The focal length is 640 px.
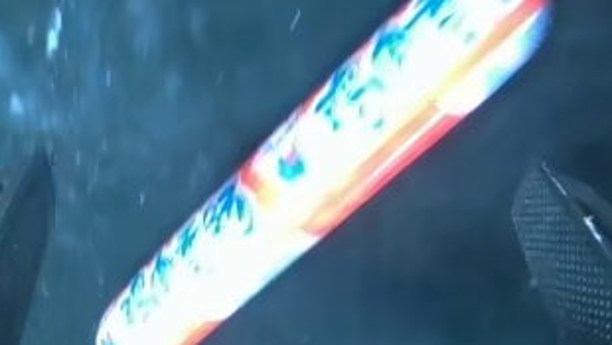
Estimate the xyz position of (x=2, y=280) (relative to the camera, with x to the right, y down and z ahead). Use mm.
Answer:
(-49, 17, 98)

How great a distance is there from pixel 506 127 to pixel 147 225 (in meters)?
0.108

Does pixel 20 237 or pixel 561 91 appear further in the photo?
pixel 561 91

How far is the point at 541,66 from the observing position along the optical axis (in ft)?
0.542

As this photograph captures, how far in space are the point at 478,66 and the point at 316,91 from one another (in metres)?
0.047

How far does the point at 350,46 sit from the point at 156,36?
0.050 meters

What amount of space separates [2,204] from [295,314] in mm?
128

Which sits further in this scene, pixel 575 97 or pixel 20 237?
pixel 575 97

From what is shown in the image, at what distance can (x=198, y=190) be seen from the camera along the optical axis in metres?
0.189

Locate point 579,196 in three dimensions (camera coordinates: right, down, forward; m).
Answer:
(0.044, 0.004, 0.109)

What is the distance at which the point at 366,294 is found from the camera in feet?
0.678

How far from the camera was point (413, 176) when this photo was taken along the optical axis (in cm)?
18.3

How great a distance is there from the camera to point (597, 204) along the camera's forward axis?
108 mm

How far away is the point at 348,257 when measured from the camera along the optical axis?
7.84 inches

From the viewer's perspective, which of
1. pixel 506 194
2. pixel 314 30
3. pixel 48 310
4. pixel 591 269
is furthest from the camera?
pixel 48 310

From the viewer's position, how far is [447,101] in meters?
0.140

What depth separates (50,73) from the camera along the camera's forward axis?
0.173 metres

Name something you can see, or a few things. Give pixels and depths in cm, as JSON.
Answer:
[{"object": "sausage", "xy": [330, 156], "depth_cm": 15.1}]
